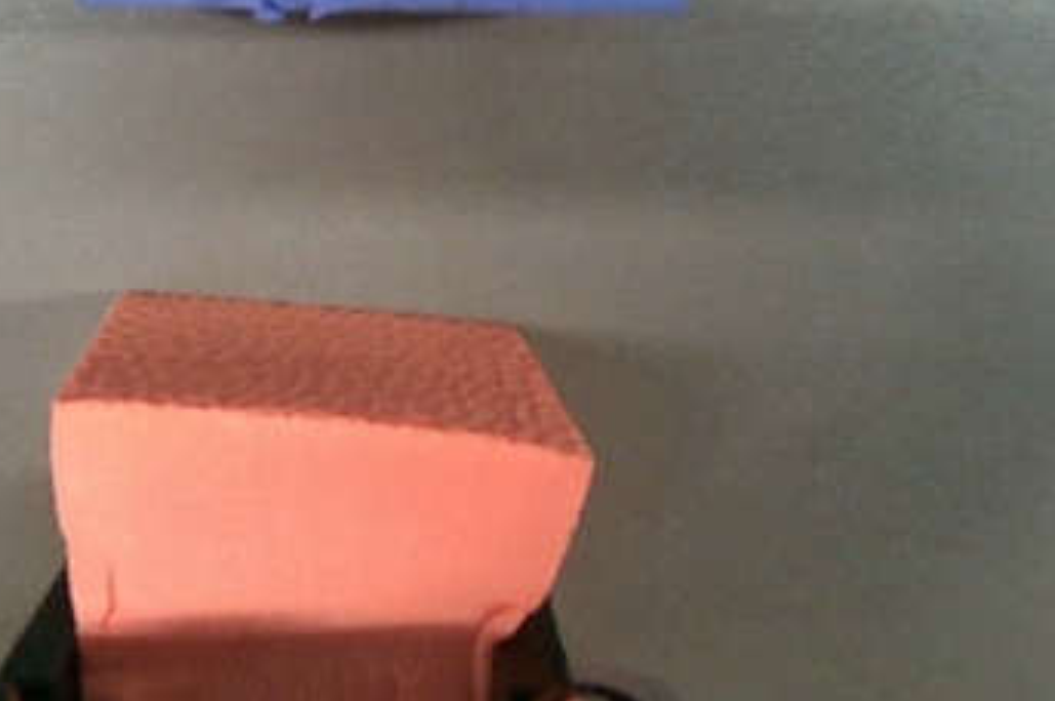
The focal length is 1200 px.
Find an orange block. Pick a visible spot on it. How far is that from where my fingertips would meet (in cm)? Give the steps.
Where the fingertips would meet: pixel (303, 654), depth ≈ 16.4 cm
Orange block: pixel (318, 505), depth ≈ 13.1 cm
Ahead = object depth − fingertip depth = 13.1 − 16.4 = -3.3 cm
Right of the fingertips ≈ 0.4 cm
Down from the fingertips ≈ -2.9 cm
Distance = √(ahead² + right² + down²) = √((-3.3)² + 0.4² + (-2.9)²) = 4.4 cm
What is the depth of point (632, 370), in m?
0.186
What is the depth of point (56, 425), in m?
0.128
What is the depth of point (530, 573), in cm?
13.4
